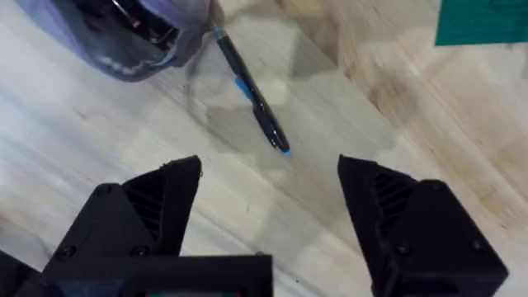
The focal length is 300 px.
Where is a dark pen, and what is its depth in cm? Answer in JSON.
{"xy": [252, 99], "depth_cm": 29.5}
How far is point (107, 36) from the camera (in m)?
0.217
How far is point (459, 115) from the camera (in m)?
0.305
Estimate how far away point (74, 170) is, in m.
0.337
